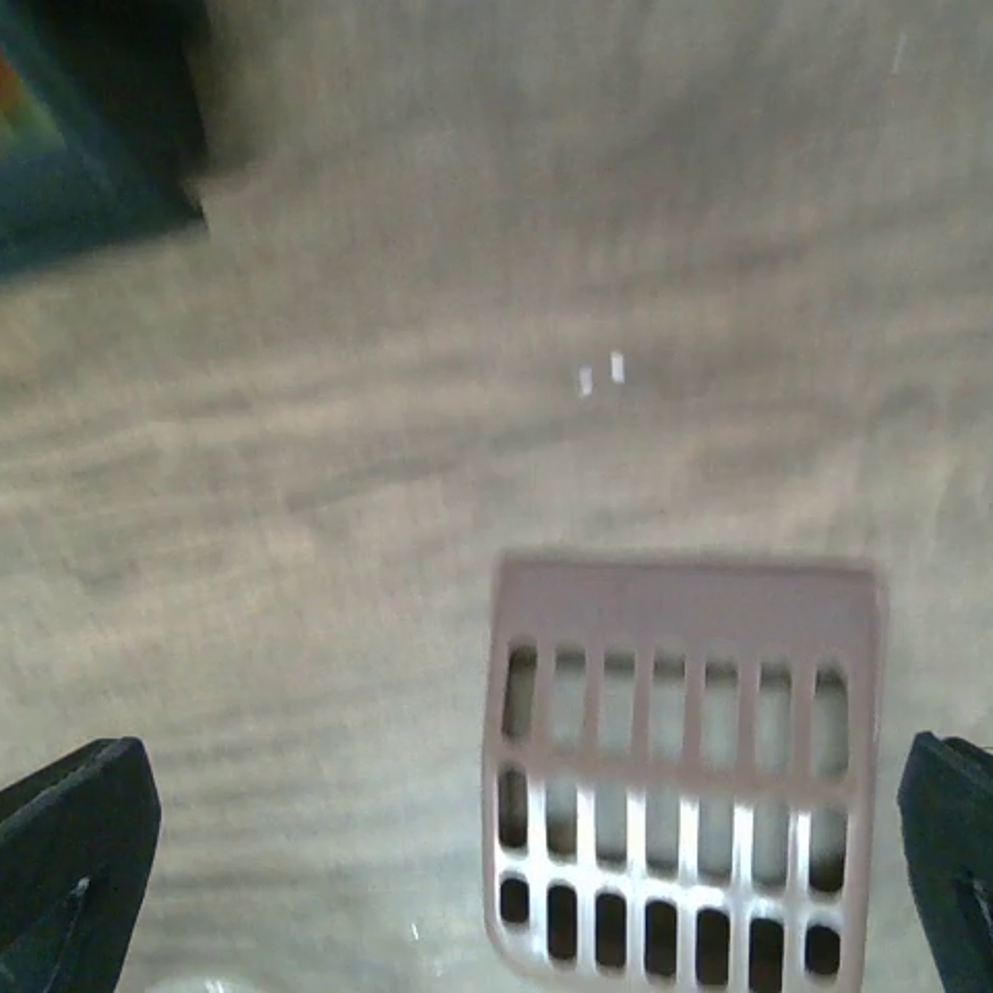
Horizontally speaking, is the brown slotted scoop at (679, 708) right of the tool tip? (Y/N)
Y

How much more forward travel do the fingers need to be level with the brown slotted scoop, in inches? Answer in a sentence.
Along the gripper's pointing direction, the brown slotted scoop lies ahead of the fingertips by 3.0 inches.

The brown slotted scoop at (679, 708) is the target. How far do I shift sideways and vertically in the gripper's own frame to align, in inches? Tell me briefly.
Move 1.4 inches right and 2.0 inches down.

